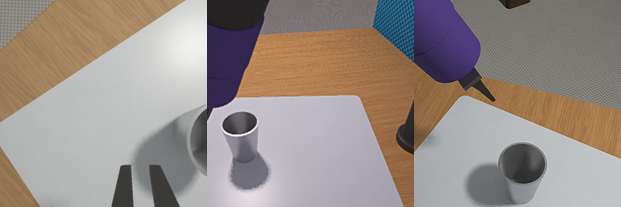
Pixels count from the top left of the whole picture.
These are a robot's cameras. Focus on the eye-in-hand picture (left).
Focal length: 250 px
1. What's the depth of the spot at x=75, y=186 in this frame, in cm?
30.2 centimetres
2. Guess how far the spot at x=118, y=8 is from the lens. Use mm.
307 millimetres
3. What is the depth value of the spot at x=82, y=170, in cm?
30.2 centimetres
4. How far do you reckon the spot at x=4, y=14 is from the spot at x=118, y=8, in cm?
103.4 centimetres
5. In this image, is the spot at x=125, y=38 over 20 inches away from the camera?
no
